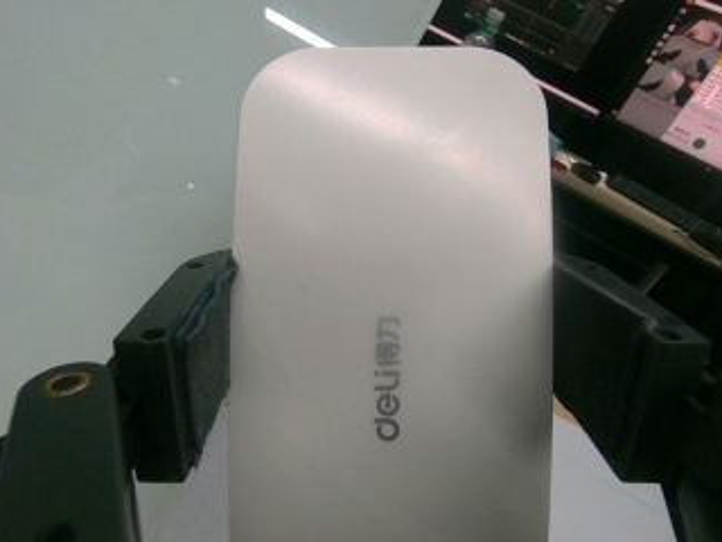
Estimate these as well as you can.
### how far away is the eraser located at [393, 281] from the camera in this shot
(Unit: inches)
3.8 in.

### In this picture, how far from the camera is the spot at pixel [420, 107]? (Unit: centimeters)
10.0 cm.

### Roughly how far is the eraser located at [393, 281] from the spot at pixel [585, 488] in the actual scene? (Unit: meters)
0.341 m.

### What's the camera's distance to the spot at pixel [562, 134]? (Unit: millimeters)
1474 mm.

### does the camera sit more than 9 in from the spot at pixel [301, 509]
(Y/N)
N.

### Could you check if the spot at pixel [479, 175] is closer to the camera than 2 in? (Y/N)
N.

